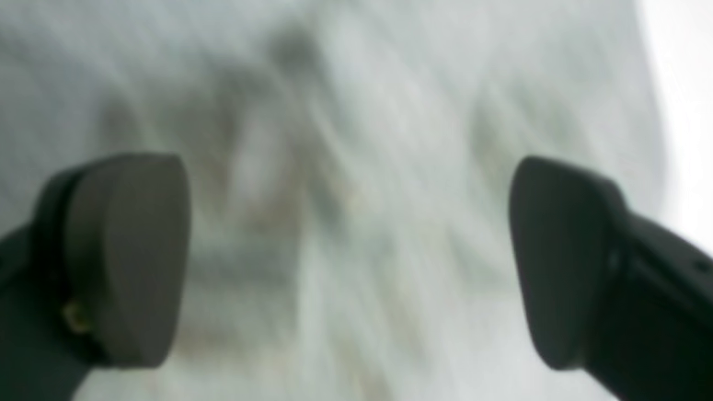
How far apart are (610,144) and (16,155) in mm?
209

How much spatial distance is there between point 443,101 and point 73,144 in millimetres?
123

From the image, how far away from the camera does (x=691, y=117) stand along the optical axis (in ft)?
0.70

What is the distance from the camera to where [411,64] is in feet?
0.59

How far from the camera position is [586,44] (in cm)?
19.8

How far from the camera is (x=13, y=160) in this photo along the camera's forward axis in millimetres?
149

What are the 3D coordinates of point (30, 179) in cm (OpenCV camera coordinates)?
(-9.8, -0.6, 15.0)

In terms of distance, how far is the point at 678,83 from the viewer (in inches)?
8.29

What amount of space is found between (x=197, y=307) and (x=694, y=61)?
0.22 meters

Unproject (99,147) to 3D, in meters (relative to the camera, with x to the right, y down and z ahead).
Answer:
(-0.080, -0.016, 0.155)

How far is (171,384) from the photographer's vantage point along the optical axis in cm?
16.2

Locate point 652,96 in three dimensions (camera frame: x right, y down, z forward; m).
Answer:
(0.120, -0.042, 0.208)

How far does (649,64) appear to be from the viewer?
20.7 centimetres

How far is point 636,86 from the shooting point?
205 mm

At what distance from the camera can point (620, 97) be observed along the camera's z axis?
203 millimetres
